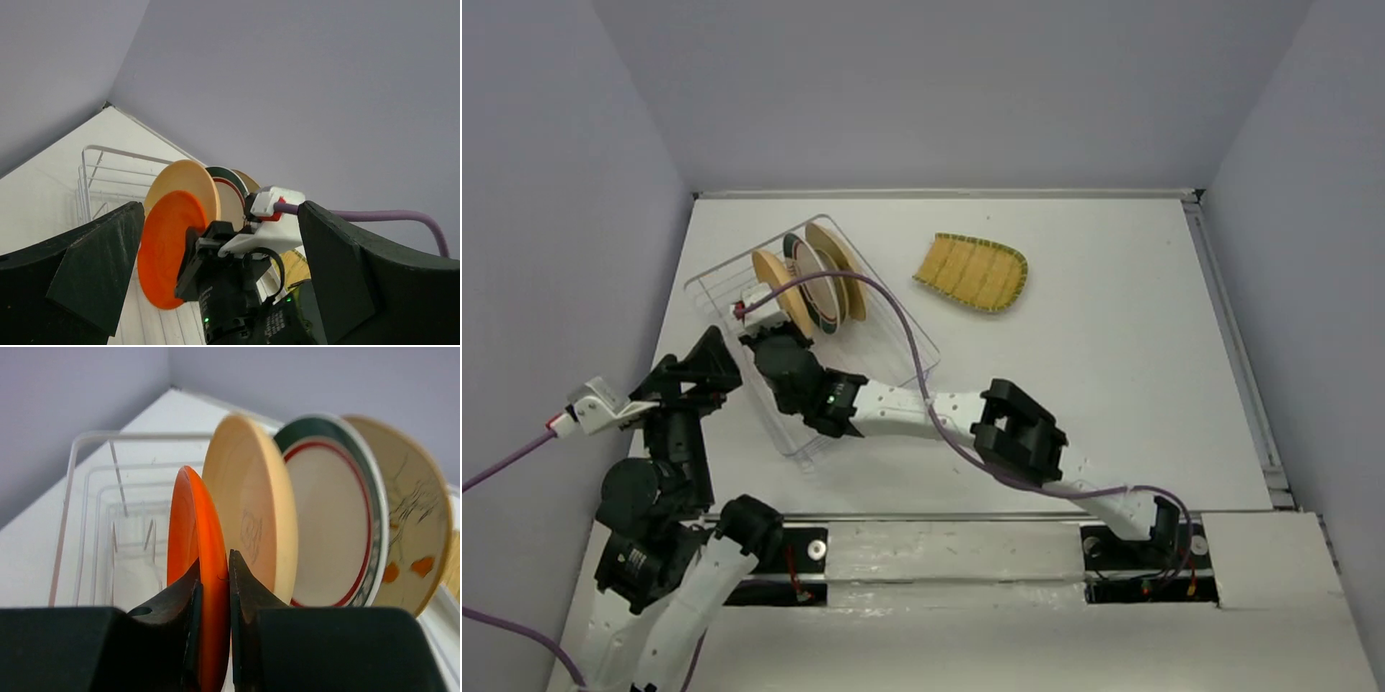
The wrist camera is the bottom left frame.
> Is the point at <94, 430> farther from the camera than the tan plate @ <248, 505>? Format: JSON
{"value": true}
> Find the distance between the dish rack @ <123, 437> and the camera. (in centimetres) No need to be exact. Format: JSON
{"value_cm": 30}
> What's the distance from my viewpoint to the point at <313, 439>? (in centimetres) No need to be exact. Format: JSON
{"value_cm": 25}
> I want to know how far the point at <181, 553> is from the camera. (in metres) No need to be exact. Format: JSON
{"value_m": 0.22}
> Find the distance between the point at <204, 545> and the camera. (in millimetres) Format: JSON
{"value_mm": 115}
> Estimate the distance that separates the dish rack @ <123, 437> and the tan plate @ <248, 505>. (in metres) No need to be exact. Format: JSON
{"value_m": 0.16}
